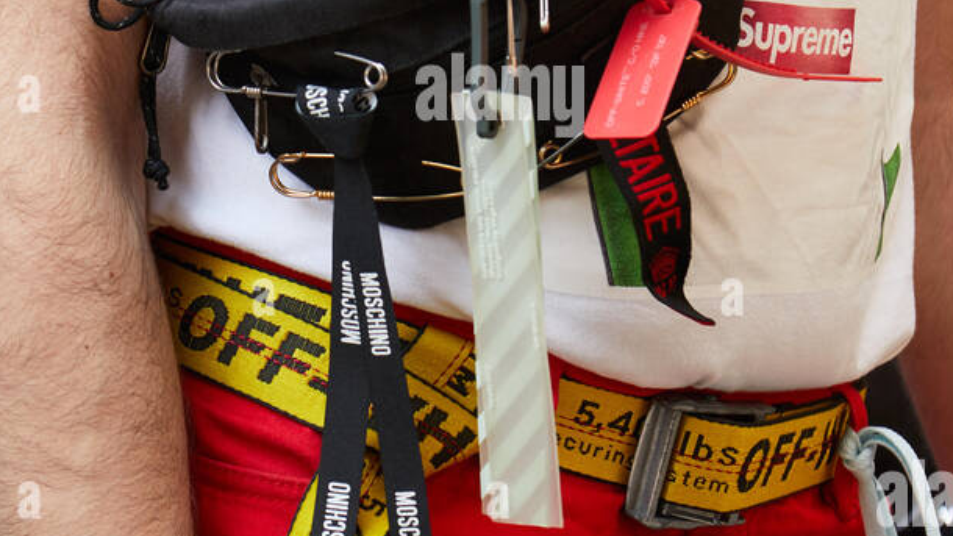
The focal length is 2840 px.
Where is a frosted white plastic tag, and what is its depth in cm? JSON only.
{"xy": [511, 311], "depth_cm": 102.4}
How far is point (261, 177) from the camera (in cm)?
111.1
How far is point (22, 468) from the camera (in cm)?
107.2
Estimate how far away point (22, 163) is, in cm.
105.9
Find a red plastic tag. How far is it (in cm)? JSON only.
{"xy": [642, 69], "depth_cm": 102.9}
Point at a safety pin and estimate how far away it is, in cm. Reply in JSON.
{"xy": [330, 194], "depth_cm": 108.6}
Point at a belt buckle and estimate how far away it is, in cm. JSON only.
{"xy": [664, 455], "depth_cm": 112.9}
